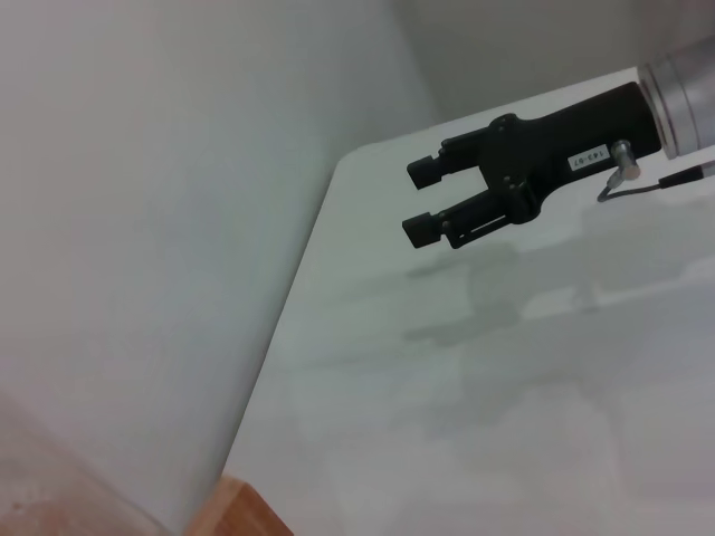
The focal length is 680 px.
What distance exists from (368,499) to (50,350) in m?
0.200

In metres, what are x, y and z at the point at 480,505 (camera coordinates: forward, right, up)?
(0.377, 0.071, -0.128)

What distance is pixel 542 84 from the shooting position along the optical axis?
1.047 m

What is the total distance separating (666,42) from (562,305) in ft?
2.327

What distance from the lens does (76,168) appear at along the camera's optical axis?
403 millimetres

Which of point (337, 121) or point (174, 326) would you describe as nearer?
point (174, 326)

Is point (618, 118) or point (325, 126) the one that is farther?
point (325, 126)

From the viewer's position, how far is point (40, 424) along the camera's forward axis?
1.180 feet

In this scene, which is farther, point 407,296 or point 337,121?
point 337,121

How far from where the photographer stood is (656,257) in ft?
1.489

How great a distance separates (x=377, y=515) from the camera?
0.399 m

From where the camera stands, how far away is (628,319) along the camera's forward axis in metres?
0.426

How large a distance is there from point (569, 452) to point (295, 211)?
344 millimetres

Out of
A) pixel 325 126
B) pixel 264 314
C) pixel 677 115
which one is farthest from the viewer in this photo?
pixel 325 126

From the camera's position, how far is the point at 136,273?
17.17 inches

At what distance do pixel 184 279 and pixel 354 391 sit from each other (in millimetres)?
142

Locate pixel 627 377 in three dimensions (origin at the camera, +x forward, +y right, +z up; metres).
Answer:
(0.397, 0.159, -0.061)

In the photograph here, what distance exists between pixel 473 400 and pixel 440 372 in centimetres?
3.5

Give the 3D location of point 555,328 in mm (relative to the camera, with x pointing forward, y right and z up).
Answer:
(444, 133, -37)

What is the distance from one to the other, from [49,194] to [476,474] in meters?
0.288

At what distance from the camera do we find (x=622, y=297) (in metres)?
0.441

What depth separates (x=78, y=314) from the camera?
391 millimetres

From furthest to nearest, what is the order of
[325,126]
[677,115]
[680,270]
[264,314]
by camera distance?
1. [325,126]
2. [264,314]
3. [680,270]
4. [677,115]
